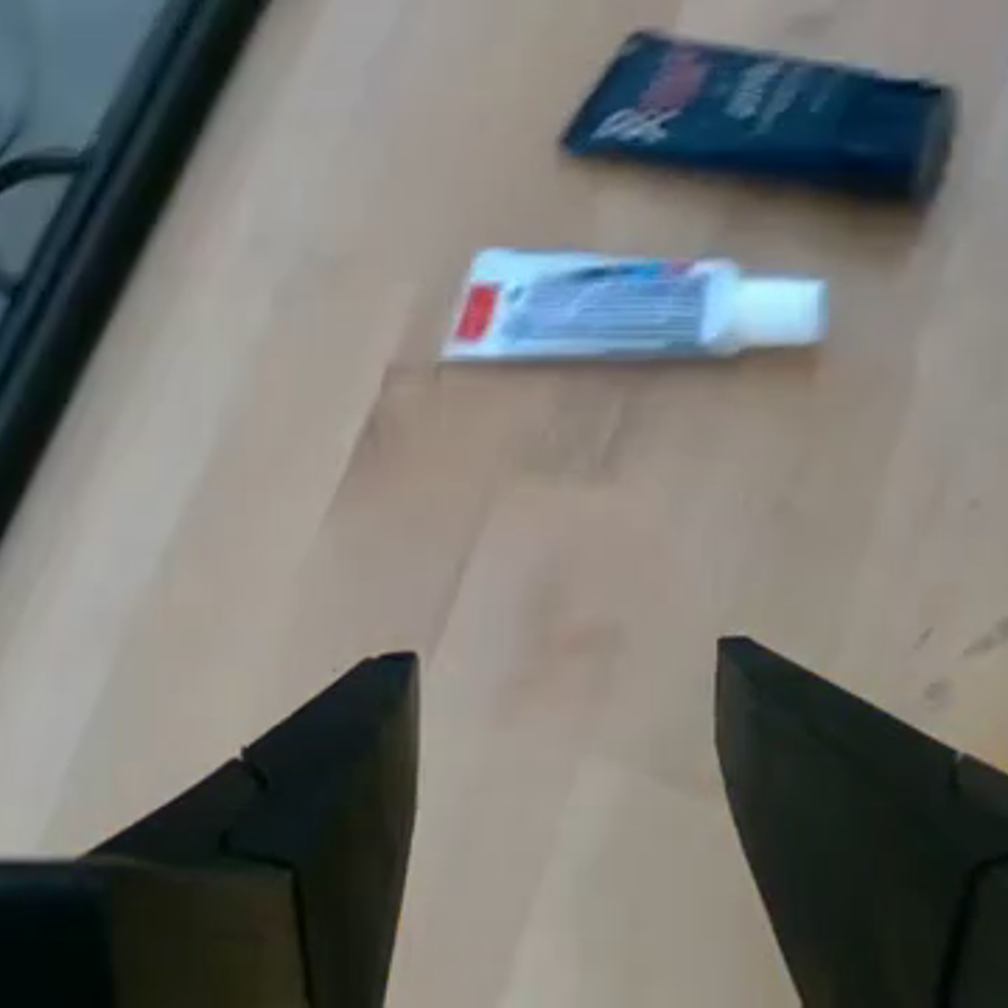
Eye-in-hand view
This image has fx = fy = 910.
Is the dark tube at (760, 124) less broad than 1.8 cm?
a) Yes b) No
b
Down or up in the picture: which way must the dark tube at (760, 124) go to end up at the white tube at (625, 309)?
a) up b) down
b
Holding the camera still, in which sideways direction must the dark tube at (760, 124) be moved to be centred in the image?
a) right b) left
b
